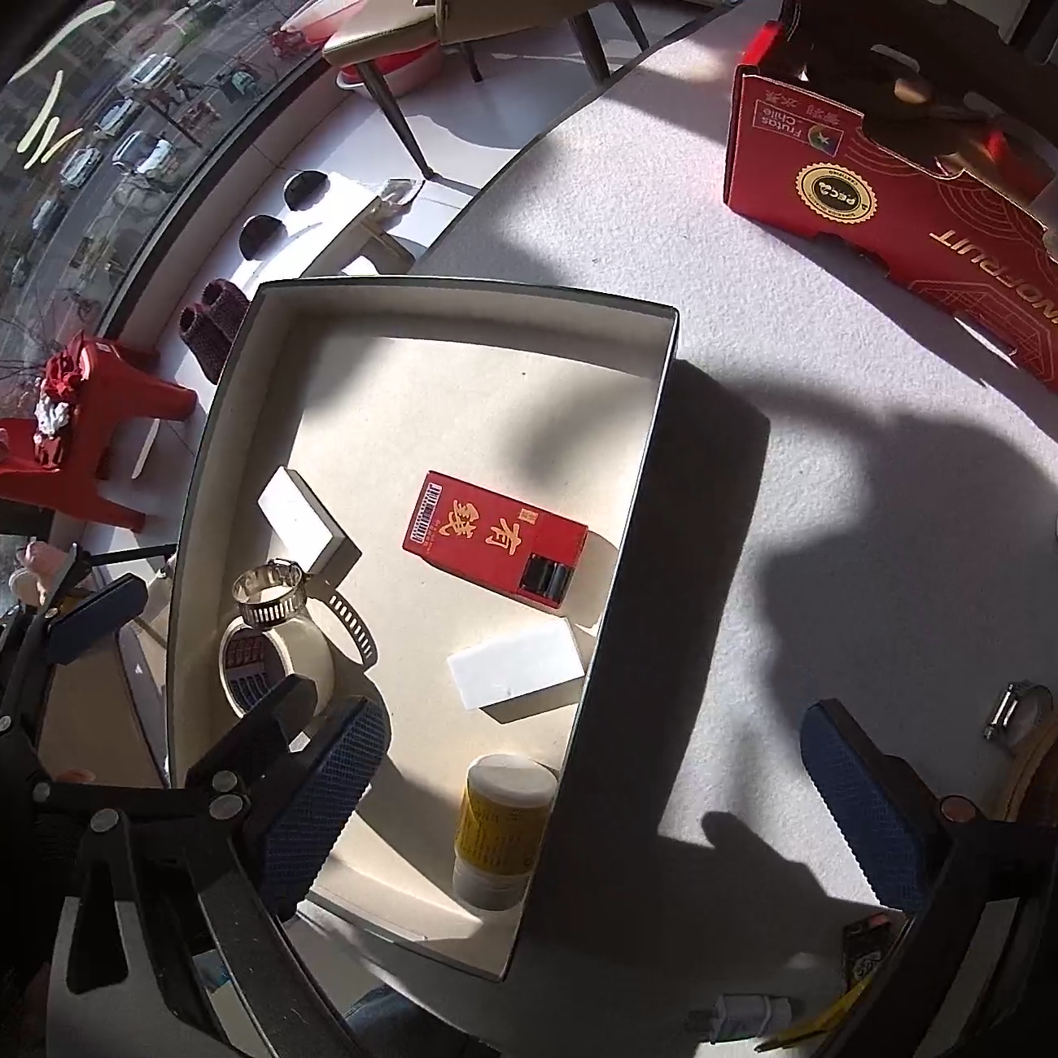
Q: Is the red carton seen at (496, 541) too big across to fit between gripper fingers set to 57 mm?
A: No.
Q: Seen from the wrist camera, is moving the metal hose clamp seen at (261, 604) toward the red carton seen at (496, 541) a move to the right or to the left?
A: Right.
